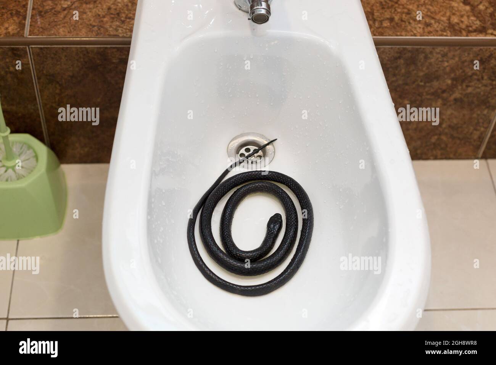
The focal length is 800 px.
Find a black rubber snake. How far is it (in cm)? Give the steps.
Pixel: (274, 229)
Opposite edges: (232, 291), (275, 139)
Span in pixels = √((275 - 232)² + (291 - 139)²) = 158 px
Physical span ≈ 19.8 cm
Depth = focal length · physical span / span in pixels = 800 · 19.8 / 158 = 100.3 cm
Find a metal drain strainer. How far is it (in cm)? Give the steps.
Pixel: (248, 146)
Opposite edges: (229, 144), (274, 154)
Span in pixels = √((274 - 229)² + (154 - 144)²) = 46 px
Physical span ≈ 6.2 cm
Depth = focal length · physical span / span in pixels = 800 · 6.2 / 46 = 107.8 cm
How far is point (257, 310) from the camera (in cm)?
95.3
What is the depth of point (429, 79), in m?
1.20
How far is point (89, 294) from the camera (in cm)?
118.0
